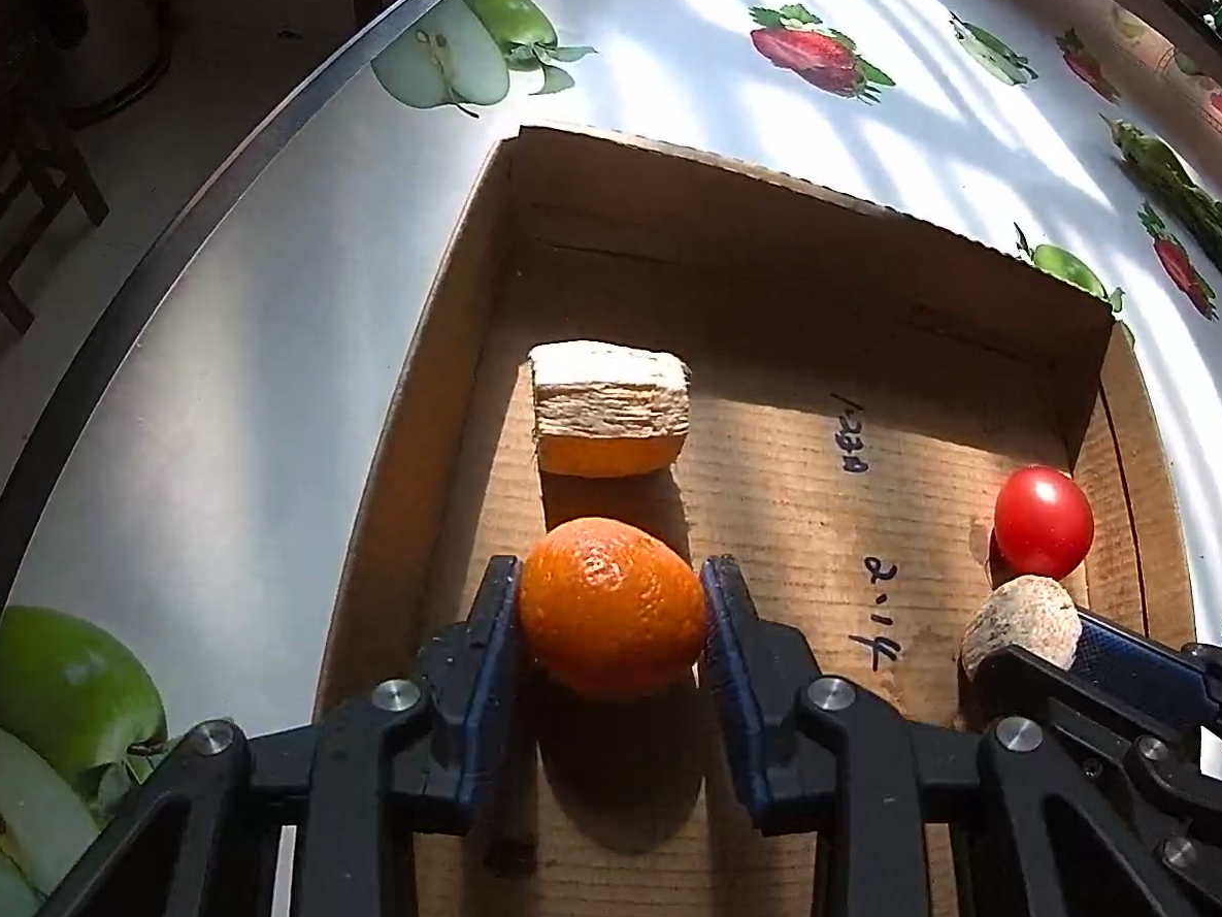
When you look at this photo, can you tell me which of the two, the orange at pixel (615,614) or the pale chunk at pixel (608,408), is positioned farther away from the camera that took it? Probably the pale chunk.
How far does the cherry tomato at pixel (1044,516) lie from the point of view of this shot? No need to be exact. The camera is 133 millimeters from the cherry tomato at pixel (1044,516).
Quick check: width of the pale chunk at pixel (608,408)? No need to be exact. Best guess: 31 millimeters.
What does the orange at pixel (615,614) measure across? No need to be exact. That'd be about 34 millimeters.
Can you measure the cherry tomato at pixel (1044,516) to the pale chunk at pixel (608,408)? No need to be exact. I get 114 millimeters.
